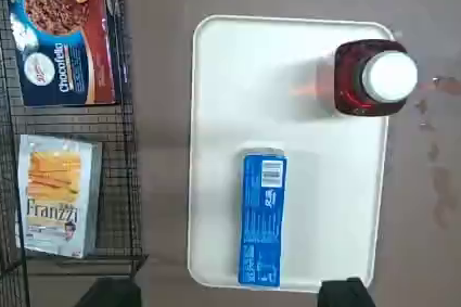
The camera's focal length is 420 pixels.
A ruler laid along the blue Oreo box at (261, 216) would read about 0.18 m.
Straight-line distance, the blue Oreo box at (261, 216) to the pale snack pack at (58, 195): 0.27 m.
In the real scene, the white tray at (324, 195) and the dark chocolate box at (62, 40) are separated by 0.39 m, point to point.
